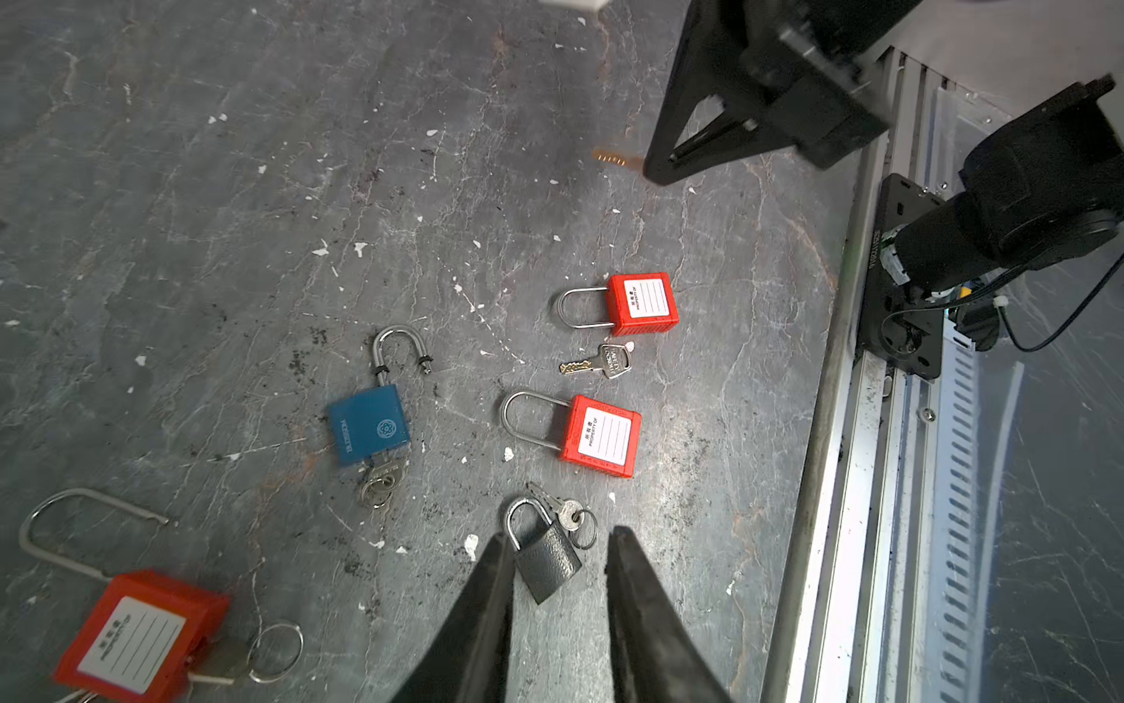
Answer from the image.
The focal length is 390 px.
Query: With a dark bar growing down from the image's top, would the dark grey padlock at pixel (x=548, y=562) stay uncovered longer than the red lock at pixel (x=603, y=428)?
Result: yes
Query: If a sideways scanning beam hits the red lock after the blue padlock at pixel (x=369, y=418), is it travelling toward the right or left?
Result: right
Query: If paint floods the photo upward from the bottom, does the dark grey padlock at pixel (x=548, y=562) stay clear of it longer than the red lock?
Result: no
Query: If this photo is mirrored horizontally, which side of the blue padlock at pixel (x=369, y=418) will the red lock be on, left or right?
Result: left
